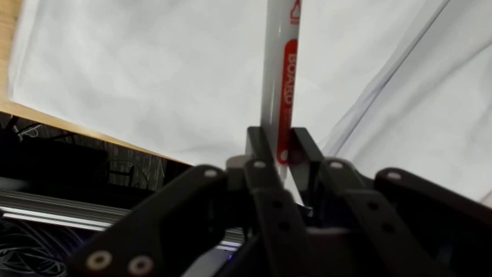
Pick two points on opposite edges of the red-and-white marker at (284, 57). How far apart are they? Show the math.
Real size: about 1.4 cm
Edges: (264, 56), (296, 58)
Size in pixels = sqrt((296 - 264)^2 + (58 - 56)^2) = 32 px
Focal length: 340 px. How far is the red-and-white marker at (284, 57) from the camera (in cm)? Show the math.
Depth = focal length * real size / size in pixels = 340 * 1.4 / 32 = 14.9 cm
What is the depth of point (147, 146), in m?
0.36
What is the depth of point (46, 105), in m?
0.32
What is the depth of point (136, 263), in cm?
8.2
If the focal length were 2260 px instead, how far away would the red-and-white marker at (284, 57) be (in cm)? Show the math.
Depth = focal length * real size / size in pixels = 2260 * 1.4 / 32 = 98.9 cm
